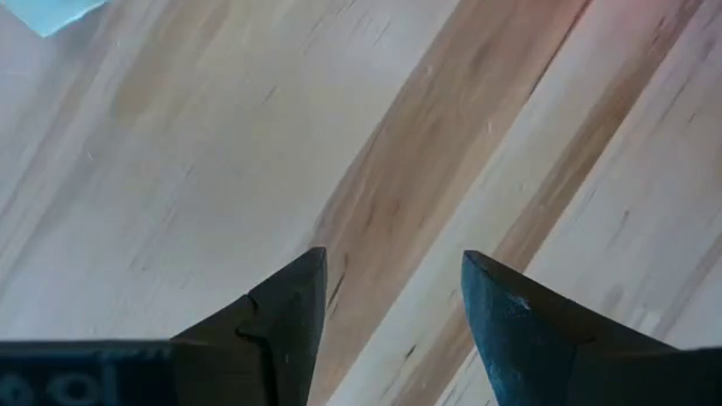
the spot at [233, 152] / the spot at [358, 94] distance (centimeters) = 4.5
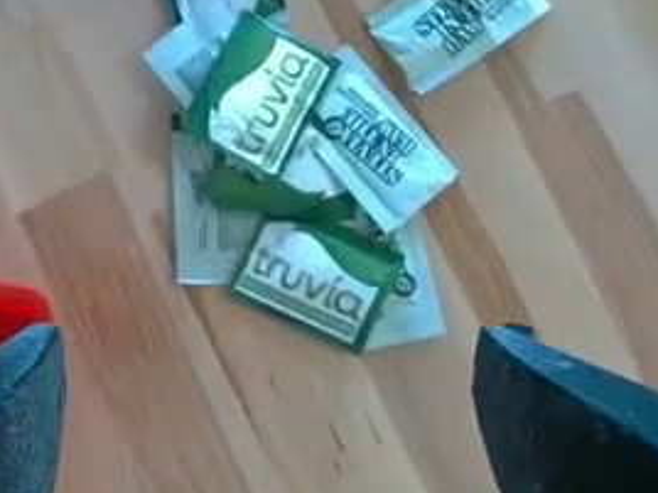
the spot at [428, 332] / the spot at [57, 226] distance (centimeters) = 14.0
